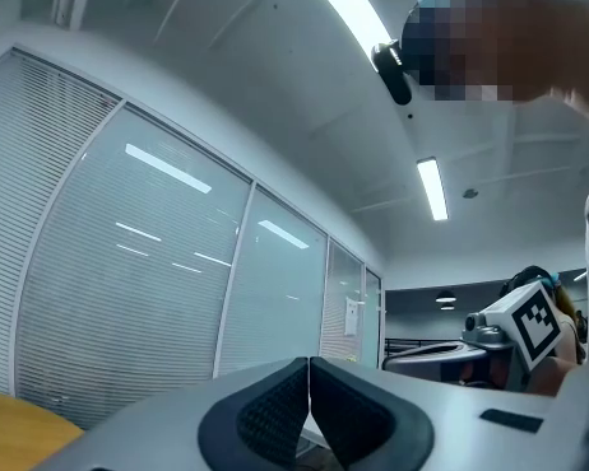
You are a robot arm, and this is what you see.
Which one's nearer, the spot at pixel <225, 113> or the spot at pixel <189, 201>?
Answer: spot at pixel <189, 201>
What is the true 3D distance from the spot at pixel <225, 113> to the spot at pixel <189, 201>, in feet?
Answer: 2.9
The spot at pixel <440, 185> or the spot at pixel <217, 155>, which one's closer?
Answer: spot at pixel <217, 155>
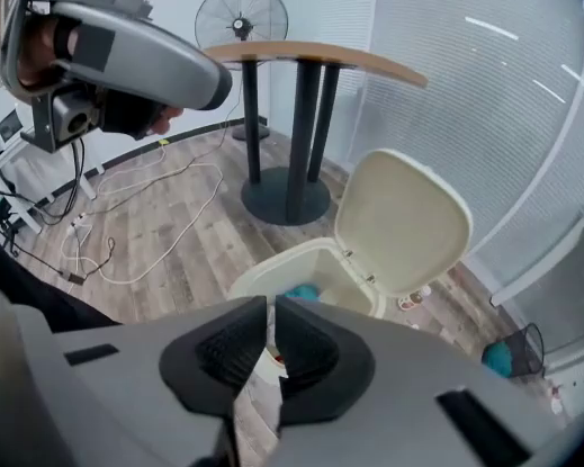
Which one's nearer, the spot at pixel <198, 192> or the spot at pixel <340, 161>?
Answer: spot at pixel <198, 192>
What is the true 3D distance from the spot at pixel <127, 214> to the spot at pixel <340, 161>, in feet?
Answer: 5.1
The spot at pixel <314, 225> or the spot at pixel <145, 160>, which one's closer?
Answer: spot at pixel <314, 225>
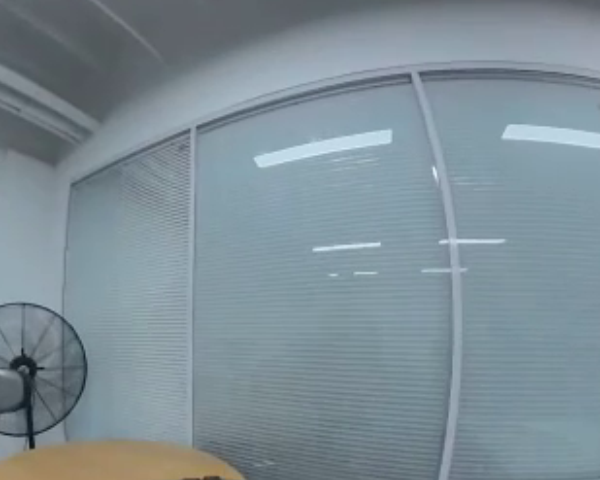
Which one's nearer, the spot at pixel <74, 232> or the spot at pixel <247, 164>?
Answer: spot at pixel <247, 164>
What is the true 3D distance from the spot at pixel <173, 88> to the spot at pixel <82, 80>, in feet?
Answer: 3.6
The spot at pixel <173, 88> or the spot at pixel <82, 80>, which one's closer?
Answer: spot at pixel <173, 88>
